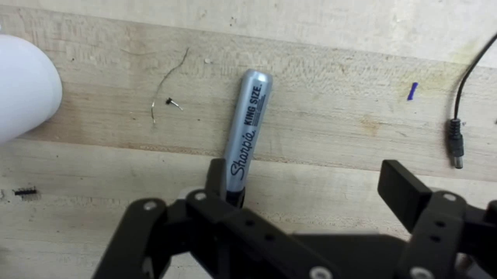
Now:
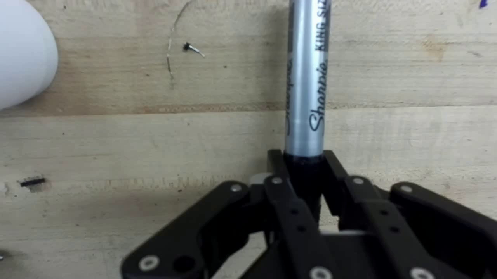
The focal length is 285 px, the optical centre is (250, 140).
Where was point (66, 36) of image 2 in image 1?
[71, 81]
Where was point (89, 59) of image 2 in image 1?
[87, 101]
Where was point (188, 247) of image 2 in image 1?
on the gripper
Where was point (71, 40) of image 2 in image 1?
[74, 85]
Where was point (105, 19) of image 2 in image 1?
[104, 73]
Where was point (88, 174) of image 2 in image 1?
[73, 190]
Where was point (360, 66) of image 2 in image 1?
[308, 132]
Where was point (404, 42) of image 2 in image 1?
[345, 118]
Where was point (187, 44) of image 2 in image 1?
[169, 99]
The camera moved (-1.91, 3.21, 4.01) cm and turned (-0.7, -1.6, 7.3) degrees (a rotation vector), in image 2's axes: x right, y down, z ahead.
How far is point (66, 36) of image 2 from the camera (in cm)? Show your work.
Match in image 1: (71, 81)
Lens distortion: small
Without the rotation = (71, 81) rotated by (0.7, 1.6, -7.3) degrees = (75, 101)
Disparity in y = 101 − 36 = 65 px
Pixels from centre = 101 − 140 = -39 px
Depth = (focal length × move down − pixels from centre × move ahead) / disparity = (285 × 3.21 − (-39) × 4.01) / 65 = (914.85 − (-156.39)) / 65 = 1071.24 / 65 = 16.5 cm
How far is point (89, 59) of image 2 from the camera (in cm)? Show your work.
Match in image 1: (87, 101)
Lens distortion: small
Without the rotation = (87, 101) rotated by (0.7, 1.6, -7.3) degrees = (93, 118)
Disparity in y = 118 − 59 = 59 px
Pixels from centre = 118 − 140 = -22 px
Depth = (focal length × move down − pixels from centre × move ahead) / disparity = (285 × 3.21 − (-22) × 4.01) / 59 = (914.85 − (-88.22)) / 59 = 1003.07 / 59 = 17.0 cm
